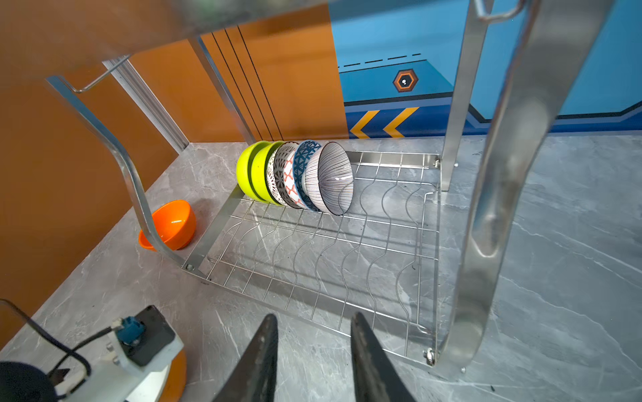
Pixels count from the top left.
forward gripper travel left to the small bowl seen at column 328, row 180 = 328 mm
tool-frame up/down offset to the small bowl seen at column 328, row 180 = 76 mm down
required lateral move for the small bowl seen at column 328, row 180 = right
